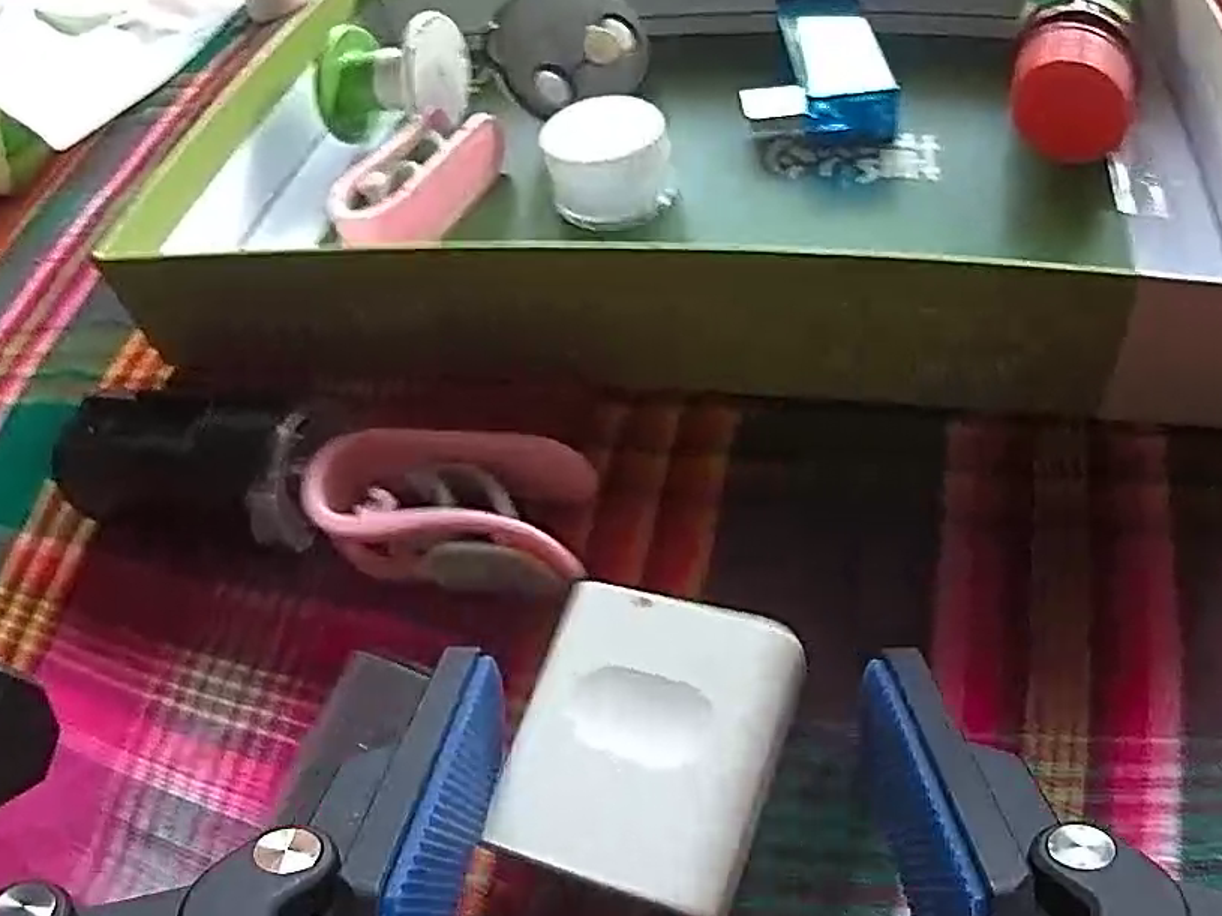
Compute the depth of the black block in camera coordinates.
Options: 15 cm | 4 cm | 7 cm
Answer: 15 cm
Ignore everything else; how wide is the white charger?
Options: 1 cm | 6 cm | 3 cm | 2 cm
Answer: 3 cm
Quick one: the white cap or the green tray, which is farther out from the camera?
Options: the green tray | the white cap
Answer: the white cap
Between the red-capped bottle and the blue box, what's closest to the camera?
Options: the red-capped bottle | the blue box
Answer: the red-capped bottle
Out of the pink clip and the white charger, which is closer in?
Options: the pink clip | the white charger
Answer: the white charger
